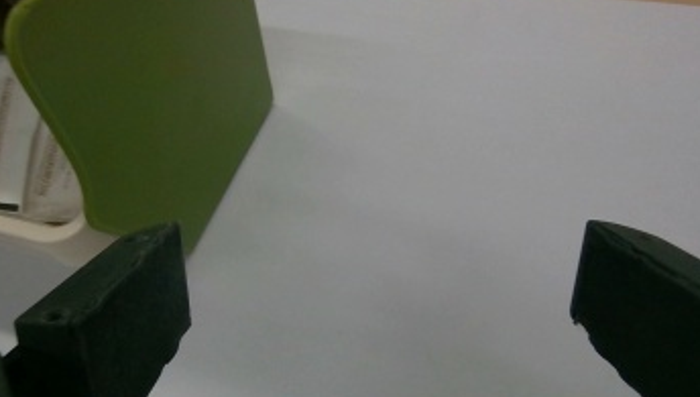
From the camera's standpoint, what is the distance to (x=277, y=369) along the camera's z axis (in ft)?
0.583

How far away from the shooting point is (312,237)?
0.218 m

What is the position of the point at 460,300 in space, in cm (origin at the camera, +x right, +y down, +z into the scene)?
(4.9, 4.5, 19.4)

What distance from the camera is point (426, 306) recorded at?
19.3cm

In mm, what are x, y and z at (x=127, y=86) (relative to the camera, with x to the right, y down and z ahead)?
(-76, -38, 150)

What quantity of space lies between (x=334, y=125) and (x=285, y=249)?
0.090m

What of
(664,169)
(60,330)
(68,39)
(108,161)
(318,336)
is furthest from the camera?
(664,169)

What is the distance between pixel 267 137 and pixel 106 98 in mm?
126

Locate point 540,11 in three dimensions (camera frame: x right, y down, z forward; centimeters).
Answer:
(14.5, -14.2, 34.2)

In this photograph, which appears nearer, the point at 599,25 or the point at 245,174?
the point at 245,174

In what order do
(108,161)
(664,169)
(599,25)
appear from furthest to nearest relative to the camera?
(599,25)
(664,169)
(108,161)

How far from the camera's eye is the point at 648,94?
27.6cm

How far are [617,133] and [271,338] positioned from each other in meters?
0.221

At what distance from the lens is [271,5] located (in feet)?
1.183

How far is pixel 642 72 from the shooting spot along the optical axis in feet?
0.951

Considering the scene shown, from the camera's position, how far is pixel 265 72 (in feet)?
0.855

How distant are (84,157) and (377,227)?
0.131 metres

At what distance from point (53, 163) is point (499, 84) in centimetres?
24.9

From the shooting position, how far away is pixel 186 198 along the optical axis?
19.8 cm

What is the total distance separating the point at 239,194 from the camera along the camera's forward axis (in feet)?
0.777

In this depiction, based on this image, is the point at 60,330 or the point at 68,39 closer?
the point at 60,330

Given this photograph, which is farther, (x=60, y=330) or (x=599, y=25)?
(x=599, y=25)
